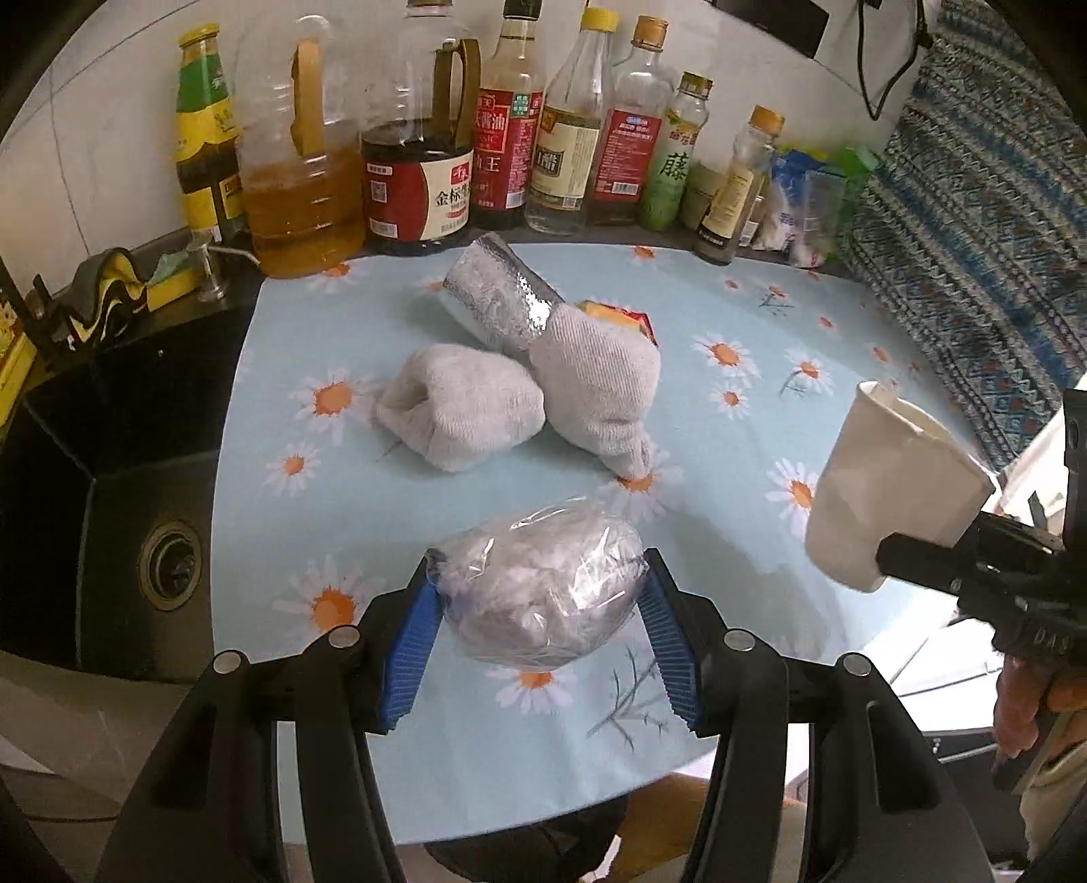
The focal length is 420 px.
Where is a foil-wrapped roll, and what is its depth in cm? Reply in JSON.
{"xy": [500, 299], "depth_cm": 24.2}
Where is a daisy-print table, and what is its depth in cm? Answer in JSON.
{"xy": [748, 320], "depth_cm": 36.7}
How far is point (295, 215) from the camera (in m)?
0.263
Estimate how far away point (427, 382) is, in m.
0.183
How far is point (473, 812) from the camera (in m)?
0.138
